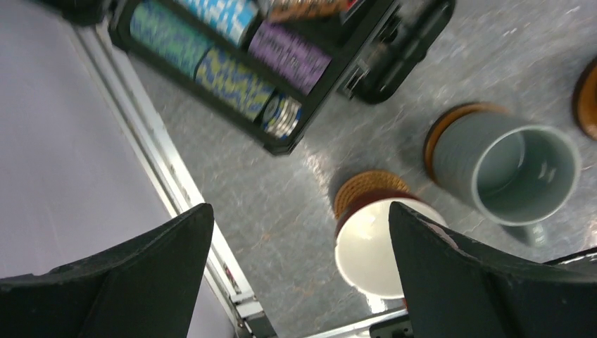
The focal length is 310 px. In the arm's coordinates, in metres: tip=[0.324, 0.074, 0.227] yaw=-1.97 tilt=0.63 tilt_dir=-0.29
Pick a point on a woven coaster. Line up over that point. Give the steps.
Woven coaster: at (374, 179)
Where the gripper would land: (315, 139)
Gap right in the picture ≈ 0.068 m
Gap up in the picture ≈ -0.042 m
Picture right, in the arm's axes = (cos(yaw), sin(yaw)) = (cos(-1.97), sin(-1.97)) = (-0.389, -0.921)
Picture up, in the arm's axes = (-sin(yaw), cos(yaw)) = (0.921, -0.389)
Move = gap right × picture right + gap up × picture up = 0.068 × (-0.389, -0.921) + (-0.042) × (0.921, -0.389) = (-0.065, -0.046) m
Target = tip + move = (0.324, 0.074) + (-0.065, -0.046) = (0.259, 0.028) m
Distance to move = √((-0.065)² + (-0.046)²) = 0.080 m
Lined up to begin with (within 0.02 m)? 0.080 ≥ 0.02, so no
